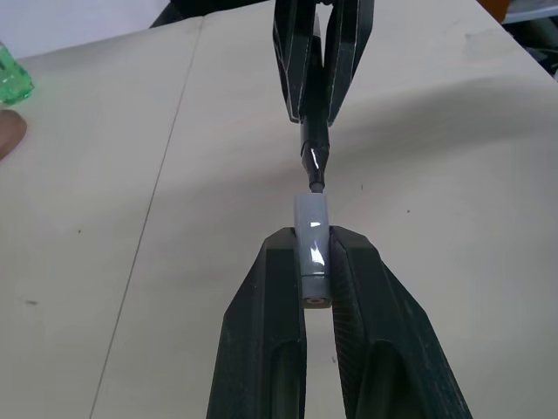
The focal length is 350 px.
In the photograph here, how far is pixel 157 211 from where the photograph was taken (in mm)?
293

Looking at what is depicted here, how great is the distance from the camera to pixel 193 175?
0.31m

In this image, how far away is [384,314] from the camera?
0.208 ft

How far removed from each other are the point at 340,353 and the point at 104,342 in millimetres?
207

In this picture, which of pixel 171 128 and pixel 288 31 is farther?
pixel 171 128

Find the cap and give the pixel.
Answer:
[311,245]

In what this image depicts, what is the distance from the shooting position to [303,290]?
88 millimetres

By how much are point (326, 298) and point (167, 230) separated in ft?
0.71

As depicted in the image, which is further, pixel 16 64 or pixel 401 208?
pixel 16 64

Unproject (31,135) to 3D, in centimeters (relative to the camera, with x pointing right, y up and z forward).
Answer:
(-32.0, 9.7, 43.7)

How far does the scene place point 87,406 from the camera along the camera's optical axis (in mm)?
203

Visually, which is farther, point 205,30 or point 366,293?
point 205,30

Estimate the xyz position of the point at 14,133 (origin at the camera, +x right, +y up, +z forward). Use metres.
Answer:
(-0.339, 0.098, 0.432)

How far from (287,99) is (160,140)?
27.8cm

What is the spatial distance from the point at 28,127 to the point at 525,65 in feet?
1.95

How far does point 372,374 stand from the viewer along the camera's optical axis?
0.203ft

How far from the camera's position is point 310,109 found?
4.71 inches

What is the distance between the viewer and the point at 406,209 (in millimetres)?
244
